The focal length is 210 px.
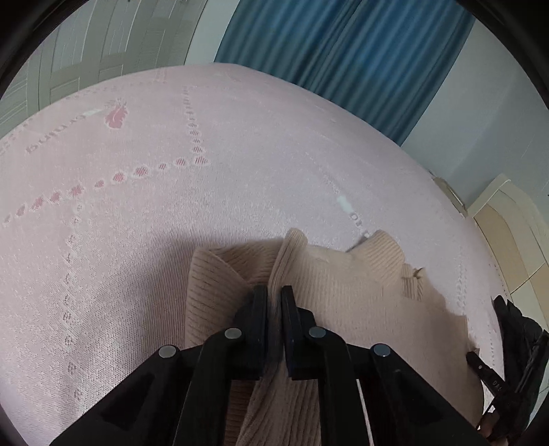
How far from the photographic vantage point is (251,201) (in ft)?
0.690

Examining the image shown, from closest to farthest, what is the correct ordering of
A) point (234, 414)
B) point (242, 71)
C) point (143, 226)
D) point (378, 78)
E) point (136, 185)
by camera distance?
point (234, 414)
point (143, 226)
point (136, 185)
point (242, 71)
point (378, 78)

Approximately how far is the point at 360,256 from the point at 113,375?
23.2 centimetres

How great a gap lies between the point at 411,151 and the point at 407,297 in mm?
2005

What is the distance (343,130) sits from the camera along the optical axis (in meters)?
0.607

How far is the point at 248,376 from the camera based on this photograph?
63 mm

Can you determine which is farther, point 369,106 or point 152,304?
point 369,106

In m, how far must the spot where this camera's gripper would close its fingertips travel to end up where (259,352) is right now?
0.062

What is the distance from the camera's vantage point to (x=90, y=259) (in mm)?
111

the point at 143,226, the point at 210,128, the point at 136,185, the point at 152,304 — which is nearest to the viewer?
the point at 152,304

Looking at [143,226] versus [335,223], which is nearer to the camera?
[143,226]

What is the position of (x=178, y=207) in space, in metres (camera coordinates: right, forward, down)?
(-0.081, 0.171, -0.027)

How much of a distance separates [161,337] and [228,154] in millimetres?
222

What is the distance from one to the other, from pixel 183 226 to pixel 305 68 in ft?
6.025

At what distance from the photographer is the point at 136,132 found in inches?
8.51

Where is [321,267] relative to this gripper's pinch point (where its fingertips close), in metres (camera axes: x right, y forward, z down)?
(0.046, 0.055, -0.009)

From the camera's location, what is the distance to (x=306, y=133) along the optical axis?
42.1 centimetres

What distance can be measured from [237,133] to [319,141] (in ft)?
0.671

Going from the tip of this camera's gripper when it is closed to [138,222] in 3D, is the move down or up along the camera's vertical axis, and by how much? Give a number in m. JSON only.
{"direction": "up", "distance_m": 0.048}

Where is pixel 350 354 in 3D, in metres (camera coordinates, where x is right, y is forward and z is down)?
(0.030, 0.068, 0.044)

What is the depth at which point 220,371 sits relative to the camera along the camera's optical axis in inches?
2.19

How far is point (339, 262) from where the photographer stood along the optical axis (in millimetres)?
197

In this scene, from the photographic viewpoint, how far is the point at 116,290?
0.110 m

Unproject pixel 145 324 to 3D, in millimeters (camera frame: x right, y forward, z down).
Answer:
(-77, 107, 53)

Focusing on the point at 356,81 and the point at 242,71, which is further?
the point at 356,81

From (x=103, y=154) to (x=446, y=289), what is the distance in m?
0.547

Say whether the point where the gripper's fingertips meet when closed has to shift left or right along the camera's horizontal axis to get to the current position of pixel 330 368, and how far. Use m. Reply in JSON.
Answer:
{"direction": "right", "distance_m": 0.019}
